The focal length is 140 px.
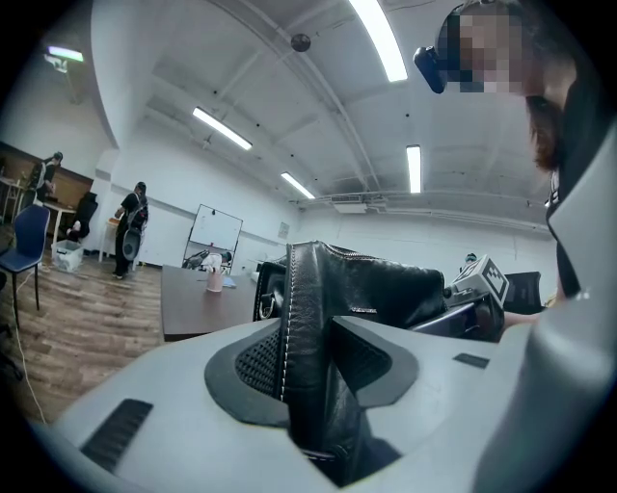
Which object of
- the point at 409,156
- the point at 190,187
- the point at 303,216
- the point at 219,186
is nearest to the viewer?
the point at 409,156

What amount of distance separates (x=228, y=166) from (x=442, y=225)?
581.5 cm

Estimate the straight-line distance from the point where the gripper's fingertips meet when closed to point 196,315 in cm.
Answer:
50.0

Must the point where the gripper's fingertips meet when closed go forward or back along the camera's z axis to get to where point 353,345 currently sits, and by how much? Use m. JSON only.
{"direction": "back", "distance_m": 0.027}

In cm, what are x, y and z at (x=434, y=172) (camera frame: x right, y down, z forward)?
(275.0, -160.1, 241.2)

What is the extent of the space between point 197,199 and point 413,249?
215.77 inches

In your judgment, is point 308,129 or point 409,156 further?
point 308,129

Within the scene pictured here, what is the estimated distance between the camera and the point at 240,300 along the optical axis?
662 millimetres

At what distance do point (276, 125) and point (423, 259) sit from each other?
4.538m

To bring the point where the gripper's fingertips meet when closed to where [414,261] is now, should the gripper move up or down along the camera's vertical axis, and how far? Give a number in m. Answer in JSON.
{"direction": "down", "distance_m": 0.355}

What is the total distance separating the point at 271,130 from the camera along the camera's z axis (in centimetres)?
252.0

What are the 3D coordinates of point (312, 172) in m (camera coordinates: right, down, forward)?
(0.107, -2.029, 3.802)

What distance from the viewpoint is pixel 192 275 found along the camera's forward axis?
29.81 inches

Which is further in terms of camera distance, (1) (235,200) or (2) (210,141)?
(1) (235,200)

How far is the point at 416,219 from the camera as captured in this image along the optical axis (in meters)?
3.376

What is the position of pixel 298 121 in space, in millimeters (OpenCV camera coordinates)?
(-198, -2314, 2230)

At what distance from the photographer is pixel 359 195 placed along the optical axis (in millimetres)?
3568

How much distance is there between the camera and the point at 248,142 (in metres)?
2.211

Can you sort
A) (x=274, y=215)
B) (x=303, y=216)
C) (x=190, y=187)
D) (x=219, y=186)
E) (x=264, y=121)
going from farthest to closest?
(x=303, y=216) > (x=274, y=215) > (x=219, y=186) > (x=190, y=187) > (x=264, y=121)

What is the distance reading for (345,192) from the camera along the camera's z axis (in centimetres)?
432.7

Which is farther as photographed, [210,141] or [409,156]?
[210,141]

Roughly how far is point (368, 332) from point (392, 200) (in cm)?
429.2

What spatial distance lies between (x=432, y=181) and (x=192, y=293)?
4412 mm

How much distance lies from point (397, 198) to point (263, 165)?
3.744 m

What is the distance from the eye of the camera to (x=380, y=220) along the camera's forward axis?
3957 millimetres

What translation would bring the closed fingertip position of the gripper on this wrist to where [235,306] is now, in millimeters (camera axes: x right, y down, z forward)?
(-332, 218, 467)

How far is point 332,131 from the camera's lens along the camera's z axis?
2.200m
